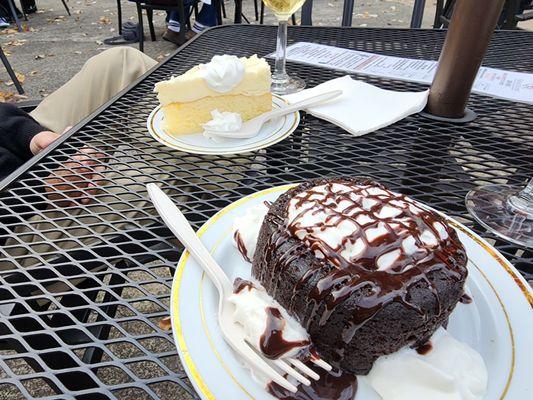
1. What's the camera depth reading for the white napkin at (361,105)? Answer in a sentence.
From the viewpoint of this photo, the white napkin at (361,105) is 0.581 metres away.
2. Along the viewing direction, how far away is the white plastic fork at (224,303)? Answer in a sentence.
The white plastic fork at (224,303) sits 0.357 metres from the camera.
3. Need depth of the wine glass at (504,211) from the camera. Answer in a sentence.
The wine glass at (504,211) lies at roughly 0.455 metres from the camera.
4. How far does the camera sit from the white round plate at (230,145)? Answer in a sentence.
Relative to the camera, the white round plate at (230,145) sits at a depth of 0.517 metres.
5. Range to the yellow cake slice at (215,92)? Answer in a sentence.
Measured from the camera, the yellow cake slice at (215,92) is 0.542 metres away.
